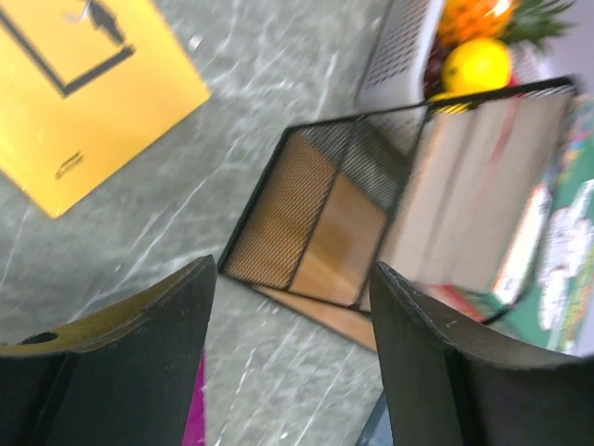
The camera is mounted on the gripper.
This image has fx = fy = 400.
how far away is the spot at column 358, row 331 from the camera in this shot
479 mm

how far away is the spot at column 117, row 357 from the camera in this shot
76 mm

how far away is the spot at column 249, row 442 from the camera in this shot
400 mm

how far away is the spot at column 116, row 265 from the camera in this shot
300 mm

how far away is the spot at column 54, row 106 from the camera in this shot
252 mm

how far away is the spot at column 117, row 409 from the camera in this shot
76 mm

